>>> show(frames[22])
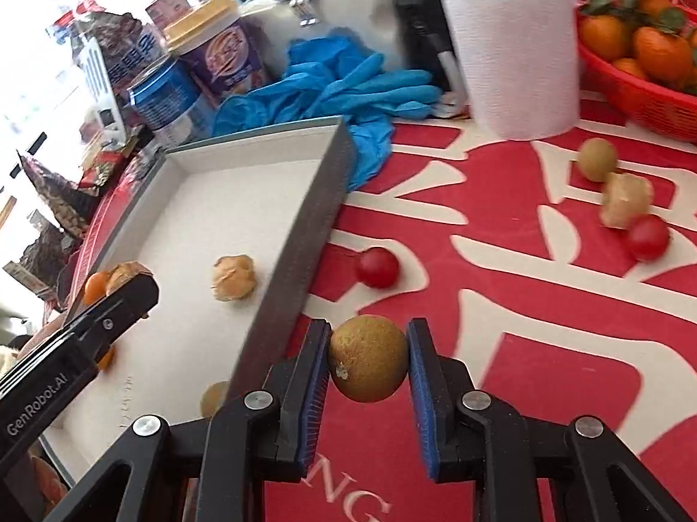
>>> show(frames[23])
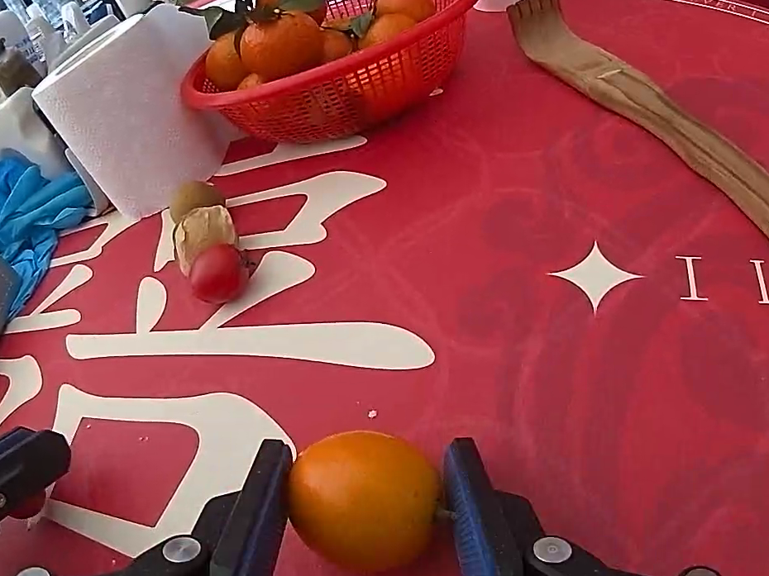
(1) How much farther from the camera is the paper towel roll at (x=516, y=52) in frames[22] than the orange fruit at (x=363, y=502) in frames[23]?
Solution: 8.0 cm
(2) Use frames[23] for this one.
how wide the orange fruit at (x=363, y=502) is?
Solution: 3.2 cm
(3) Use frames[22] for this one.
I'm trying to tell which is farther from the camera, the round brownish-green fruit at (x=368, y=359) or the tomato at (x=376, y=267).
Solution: the tomato
